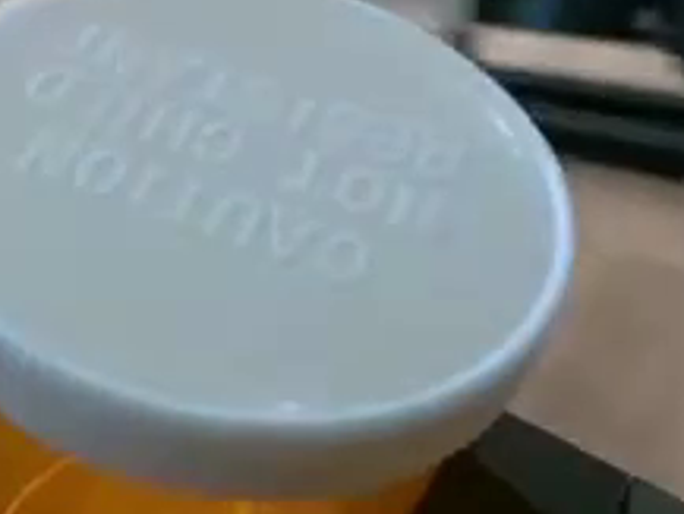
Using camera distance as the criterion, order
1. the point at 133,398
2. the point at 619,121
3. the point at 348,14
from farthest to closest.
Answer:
the point at 619,121 → the point at 348,14 → the point at 133,398

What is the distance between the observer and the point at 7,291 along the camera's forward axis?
5.8 centimetres

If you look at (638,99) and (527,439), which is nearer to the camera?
(527,439)

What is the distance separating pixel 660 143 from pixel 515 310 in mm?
562

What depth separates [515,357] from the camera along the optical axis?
0.065 metres

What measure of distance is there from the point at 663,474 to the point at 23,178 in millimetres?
375

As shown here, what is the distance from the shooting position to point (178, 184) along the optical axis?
0.218 ft

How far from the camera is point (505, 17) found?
2.115m

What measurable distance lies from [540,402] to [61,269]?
0.394 meters

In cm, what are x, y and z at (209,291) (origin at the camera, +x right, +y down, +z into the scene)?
(-0.8, 0.2, 6.2)

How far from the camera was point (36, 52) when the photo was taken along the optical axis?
72 millimetres

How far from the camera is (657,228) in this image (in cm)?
55.7

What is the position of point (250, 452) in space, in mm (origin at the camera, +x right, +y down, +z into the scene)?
(-5, 11, 59)

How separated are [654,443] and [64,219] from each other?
386mm

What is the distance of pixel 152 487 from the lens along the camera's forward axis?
6.0 cm

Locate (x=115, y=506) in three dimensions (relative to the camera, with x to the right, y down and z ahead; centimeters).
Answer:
(-1.5, 1.7, 6.8)

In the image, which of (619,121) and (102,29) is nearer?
(102,29)

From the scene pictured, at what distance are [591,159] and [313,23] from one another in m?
0.557

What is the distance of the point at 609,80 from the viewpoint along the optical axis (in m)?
0.701

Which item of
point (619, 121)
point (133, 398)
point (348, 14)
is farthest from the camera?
point (619, 121)

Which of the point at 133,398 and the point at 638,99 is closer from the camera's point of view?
the point at 133,398

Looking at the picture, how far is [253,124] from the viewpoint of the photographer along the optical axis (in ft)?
0.235
